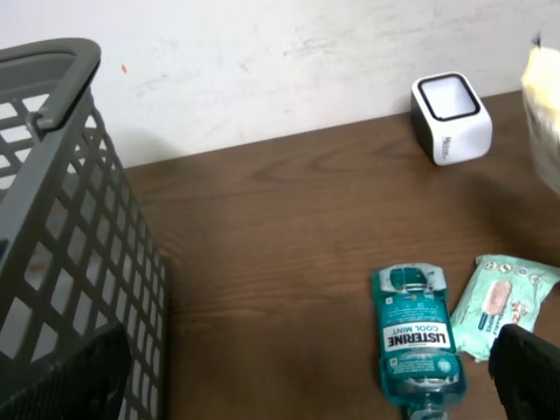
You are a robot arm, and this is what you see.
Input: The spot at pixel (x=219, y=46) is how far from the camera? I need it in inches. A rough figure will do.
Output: 22 inches
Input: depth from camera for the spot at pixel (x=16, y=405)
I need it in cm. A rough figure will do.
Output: 7 centimeters
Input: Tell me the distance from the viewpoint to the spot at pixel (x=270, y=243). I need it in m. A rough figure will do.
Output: 0.50 meters
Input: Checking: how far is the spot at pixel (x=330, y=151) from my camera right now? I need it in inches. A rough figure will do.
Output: 24 inches
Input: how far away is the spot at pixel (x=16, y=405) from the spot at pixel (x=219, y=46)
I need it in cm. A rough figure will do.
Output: 57 centimeters
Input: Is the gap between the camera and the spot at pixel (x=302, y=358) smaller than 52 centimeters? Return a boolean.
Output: true
